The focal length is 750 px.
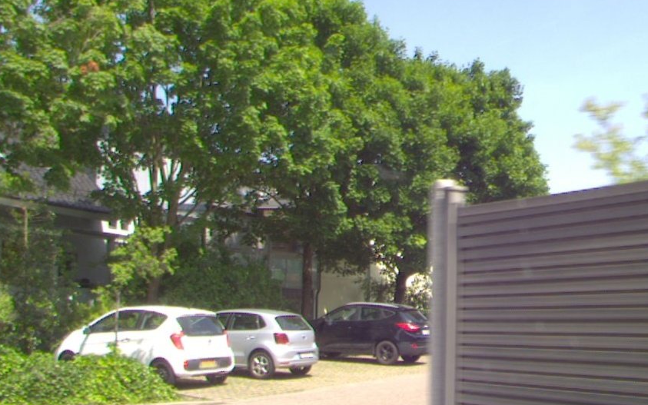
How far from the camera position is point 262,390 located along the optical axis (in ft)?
48.0

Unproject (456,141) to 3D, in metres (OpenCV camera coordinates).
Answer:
(4.59, -2.06, 26.01)

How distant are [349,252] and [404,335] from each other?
4.27 metres

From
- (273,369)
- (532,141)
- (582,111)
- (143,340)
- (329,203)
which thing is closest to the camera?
(582,111)

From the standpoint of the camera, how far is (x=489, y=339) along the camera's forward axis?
4.07 meters

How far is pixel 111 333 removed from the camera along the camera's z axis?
15.3m

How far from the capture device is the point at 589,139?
4.22m

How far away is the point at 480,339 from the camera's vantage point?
4125 mm

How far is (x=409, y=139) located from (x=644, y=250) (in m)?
19.8

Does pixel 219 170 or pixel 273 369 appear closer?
pixel 273 369

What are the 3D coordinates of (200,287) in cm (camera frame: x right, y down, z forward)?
(-313, 214, 2041)

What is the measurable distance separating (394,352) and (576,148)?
687 inches

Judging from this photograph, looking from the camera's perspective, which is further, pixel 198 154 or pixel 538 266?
pixel 198 154

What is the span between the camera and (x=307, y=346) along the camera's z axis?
16.9 metres

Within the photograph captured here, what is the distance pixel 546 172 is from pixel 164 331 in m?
20.2

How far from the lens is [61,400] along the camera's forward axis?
11649 millimetres

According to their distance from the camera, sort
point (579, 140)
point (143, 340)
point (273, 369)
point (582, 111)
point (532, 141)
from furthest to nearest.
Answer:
point (532, 141), point (273, 369), point (143, 340), point (582, 111), point (579, 140)

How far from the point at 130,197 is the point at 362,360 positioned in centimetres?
777

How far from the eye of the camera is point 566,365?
3603mm

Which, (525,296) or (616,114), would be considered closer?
(525,296)

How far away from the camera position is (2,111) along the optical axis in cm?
1371

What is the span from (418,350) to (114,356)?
10.2 m

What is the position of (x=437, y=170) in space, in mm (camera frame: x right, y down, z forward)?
(3749, -1003, 24732)
